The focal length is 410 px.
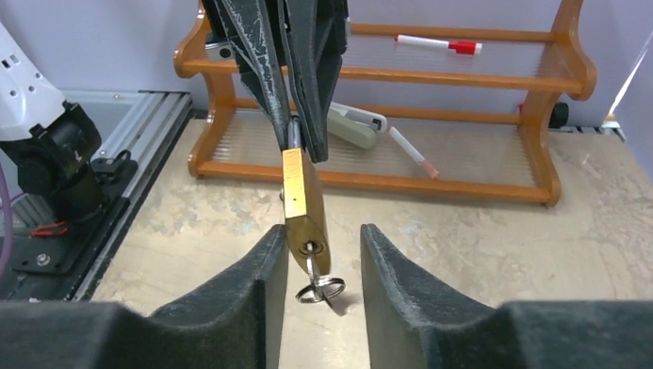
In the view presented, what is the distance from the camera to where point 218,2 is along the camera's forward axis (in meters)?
0.20

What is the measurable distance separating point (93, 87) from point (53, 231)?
377 millimetres

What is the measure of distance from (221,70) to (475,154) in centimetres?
37.9

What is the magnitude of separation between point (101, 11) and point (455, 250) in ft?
2.14

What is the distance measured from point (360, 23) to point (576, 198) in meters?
0.40

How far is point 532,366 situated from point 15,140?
51.4 centimetres

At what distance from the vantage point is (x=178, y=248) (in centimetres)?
49.9

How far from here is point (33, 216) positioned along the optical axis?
1.684 ft

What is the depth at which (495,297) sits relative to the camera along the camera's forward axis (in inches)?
17.35

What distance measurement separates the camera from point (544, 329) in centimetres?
3.3

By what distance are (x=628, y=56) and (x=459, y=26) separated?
0.891 ft

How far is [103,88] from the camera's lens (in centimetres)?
76.5

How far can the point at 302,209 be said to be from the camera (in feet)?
0.43

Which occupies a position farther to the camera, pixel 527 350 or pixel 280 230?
pixel 280 230

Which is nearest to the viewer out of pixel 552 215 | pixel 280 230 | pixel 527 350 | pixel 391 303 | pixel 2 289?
pixel 527 350

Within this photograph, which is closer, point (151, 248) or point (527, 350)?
point (527, 350)

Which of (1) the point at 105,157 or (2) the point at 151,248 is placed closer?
(2) the point at 151,248

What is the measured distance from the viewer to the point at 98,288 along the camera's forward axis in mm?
459

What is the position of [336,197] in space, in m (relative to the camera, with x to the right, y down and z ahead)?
(0.014, 0.017, 0.556)

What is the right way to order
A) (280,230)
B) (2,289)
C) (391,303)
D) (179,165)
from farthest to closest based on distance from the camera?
(179,165) > (2,289) > (280,230) > (391,303)

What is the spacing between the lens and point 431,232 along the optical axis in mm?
509

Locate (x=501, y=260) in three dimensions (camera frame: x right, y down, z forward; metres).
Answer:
(0.206, 0.089, 0.477)

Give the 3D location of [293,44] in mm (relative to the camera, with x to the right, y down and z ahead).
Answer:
(-13, -57, 167)
